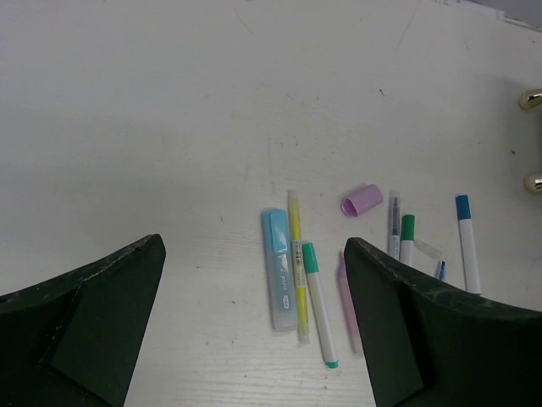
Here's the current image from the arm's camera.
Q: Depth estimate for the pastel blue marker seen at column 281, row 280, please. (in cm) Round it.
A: approx. 32 centimeters
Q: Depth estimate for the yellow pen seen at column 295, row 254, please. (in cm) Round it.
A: approx. 34 centimeters
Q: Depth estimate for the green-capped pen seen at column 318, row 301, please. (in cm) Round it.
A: approx. 33 centimeters
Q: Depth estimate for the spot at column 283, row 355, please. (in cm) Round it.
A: approx. 32 centimeters
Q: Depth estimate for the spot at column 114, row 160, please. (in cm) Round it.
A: approx. 32 centimeters
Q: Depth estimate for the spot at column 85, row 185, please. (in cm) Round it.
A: approx. 31 centimeters
